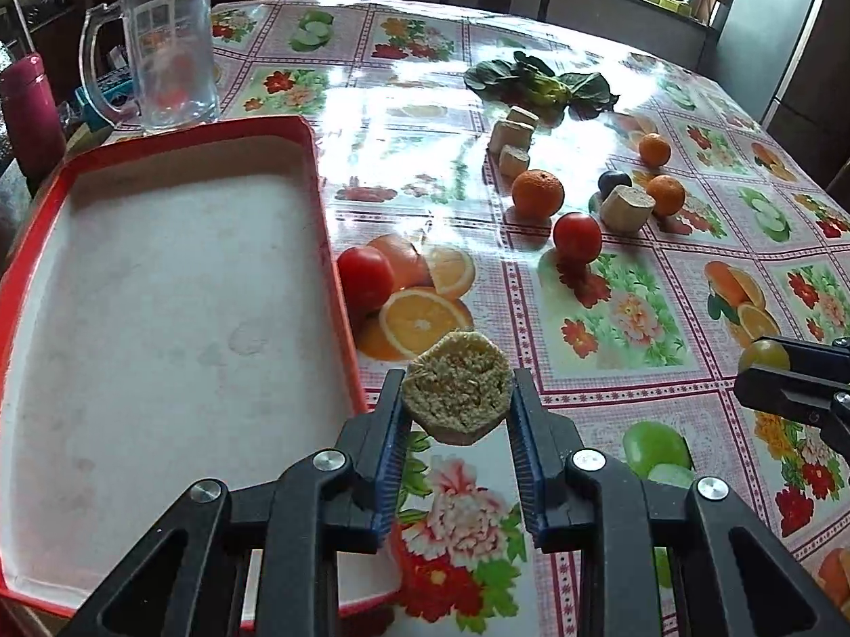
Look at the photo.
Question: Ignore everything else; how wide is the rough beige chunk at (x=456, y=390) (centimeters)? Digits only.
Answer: 2.7

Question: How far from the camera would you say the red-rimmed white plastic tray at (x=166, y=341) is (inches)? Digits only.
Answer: 6.7

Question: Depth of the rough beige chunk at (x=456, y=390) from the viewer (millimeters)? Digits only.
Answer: 96

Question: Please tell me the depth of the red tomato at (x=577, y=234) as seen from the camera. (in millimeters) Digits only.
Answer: 247

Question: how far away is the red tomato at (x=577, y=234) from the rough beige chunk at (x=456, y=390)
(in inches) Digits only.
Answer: 6.9

